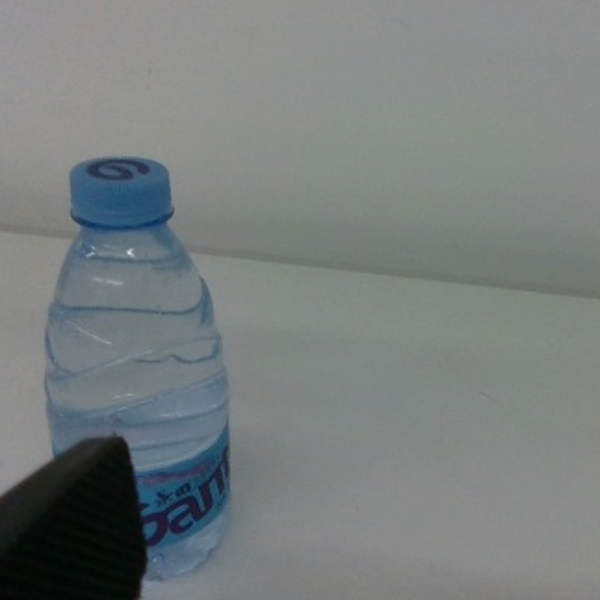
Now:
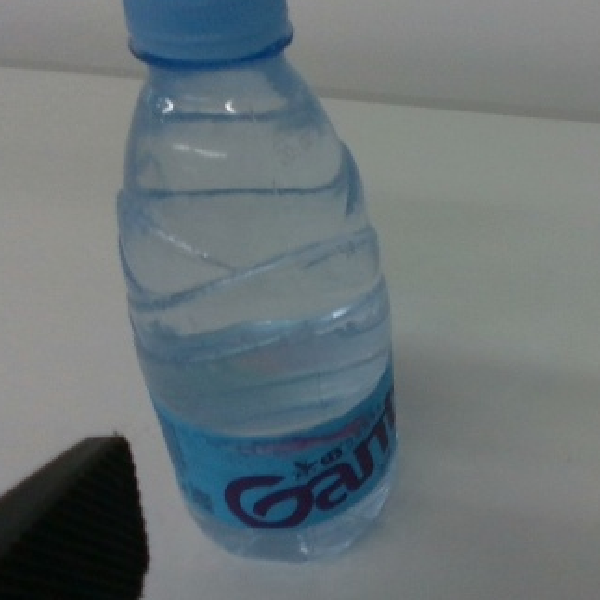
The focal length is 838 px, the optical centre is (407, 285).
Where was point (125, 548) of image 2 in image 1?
on the gripper
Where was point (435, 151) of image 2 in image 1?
[274, 292]
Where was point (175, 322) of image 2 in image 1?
[81, 388]
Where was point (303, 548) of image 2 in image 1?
[159, 569]
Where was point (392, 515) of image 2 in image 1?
[225, 549]
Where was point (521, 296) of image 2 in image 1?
[333, 399]
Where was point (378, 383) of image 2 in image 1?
[218, 438]
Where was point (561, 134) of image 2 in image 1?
[375, 282]
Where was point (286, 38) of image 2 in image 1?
[170, 213]
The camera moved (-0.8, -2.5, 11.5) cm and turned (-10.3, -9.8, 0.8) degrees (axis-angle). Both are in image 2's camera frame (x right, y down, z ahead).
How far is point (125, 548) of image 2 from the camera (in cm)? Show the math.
Match in image 1: it moves with the camera, so can't triangulate
Estimated depth ≈ 11.9 cm
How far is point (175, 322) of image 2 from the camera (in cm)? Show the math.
Match in image 1: (81, 388)
Lens distortion: small
Without the rotation = (81, 388) rotated by (10.3, 9.8, -0.8) degrees = (239, 238)
Disparity in y = 238 - 322 = -84 px
Pixels from centre = 238 - 285 = -47 px
Depth = (focal length * move down - pixels from centre * move ahead) / disparity = (838 * (-2.5) - (-47) * 11.5) / (-84) = (-2095 - (-540.5)) / (-84) = -1554.5 / (-84) = 18.5 cm
